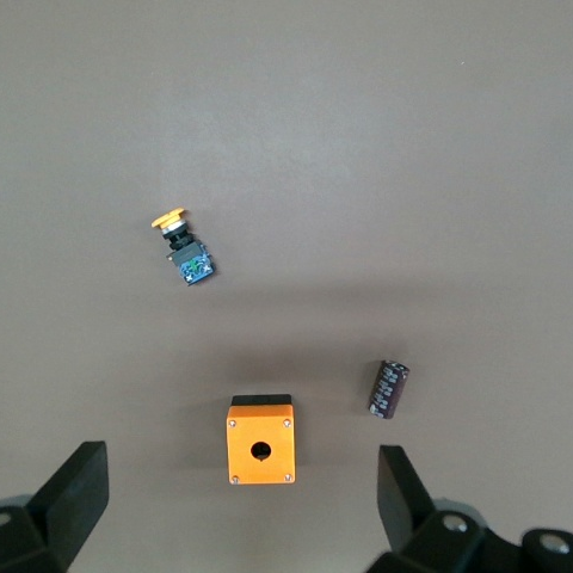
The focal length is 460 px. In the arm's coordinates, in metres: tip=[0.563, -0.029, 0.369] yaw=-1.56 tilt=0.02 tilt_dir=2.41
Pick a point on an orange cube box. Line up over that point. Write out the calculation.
Orange cube box: pixel (260, 444)
Spot straight below the gripper: (269, 298)
Error right in the picture ≈ -0.010 m
Error up in the picture ≈ -0.155 m
Picture right, in the arm's axes = (cos(yaw), sin(yaw)) = (cos(-1.56), sin(-1.56)) = (0.011, -1.000)
Picture up, in the arm's axes = (-sin(yaw), cos(yaw)) = (1.000, 0.011)
Move = error right · picture right + error up · picture up = -0.010 · (0.011, -1.000) + (-0.155) · (1.000, 0.011) = (-0.155, 0.008) m
New position = tip + move = (0.563, -0.029) + (-0.155, 0.008) = (0.408, -0.021) m
Length of the move = √((-0.155)² + 0.008²) = 0.155 m
Lined up to begin with (within 0.02 m)? 0.155 ≥ 0.02, so no
